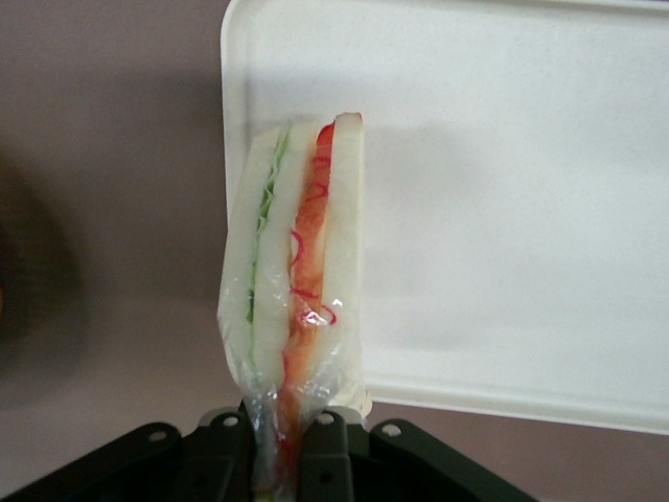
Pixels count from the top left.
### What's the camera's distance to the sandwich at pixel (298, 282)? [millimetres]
Its depth is about 130mm.

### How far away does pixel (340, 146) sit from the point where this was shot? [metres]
I'd estimate 0.163m.

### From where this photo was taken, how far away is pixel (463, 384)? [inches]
I'd say 12.2in.

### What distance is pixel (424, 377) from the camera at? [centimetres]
Around 30.9cm.

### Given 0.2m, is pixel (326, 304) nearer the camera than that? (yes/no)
Yes.

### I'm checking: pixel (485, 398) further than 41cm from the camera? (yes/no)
No.

